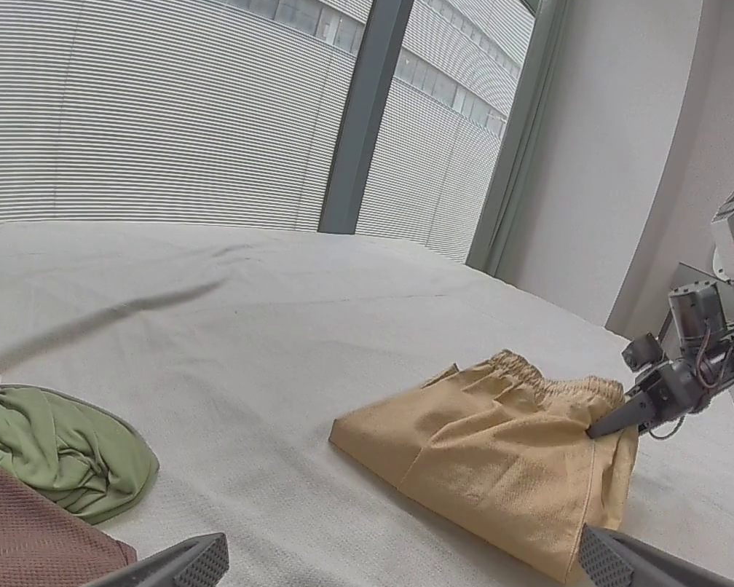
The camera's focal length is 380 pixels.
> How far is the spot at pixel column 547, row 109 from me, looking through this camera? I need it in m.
around 1.95 m
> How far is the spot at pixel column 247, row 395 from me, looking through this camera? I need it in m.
around 0.37 m
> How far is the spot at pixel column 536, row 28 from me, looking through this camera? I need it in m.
around 1.81 m
